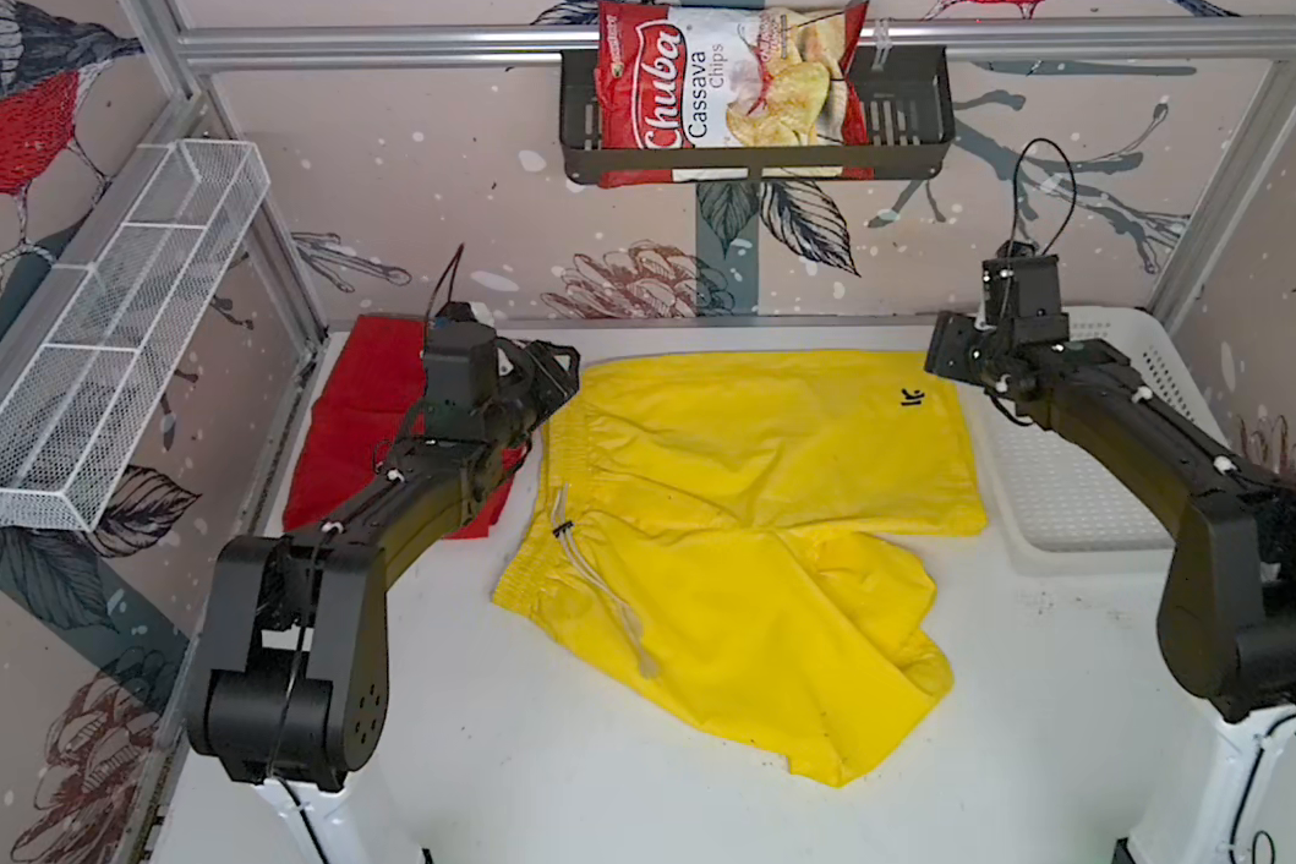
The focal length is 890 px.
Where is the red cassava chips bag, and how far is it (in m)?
(672, 78), 0.907 m
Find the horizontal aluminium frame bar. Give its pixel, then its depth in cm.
(1077, 36), 96.0 cm
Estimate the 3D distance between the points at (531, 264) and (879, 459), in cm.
53.5
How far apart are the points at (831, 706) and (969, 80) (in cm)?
70.7
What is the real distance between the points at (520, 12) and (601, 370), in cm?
42.5
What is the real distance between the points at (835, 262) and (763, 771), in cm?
68.6
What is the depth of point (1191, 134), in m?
1.08
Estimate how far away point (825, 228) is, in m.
1.20
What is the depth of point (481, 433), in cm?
76.3
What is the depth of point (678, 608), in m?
0.94
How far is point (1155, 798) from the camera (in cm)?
63.6
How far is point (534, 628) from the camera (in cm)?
94.0
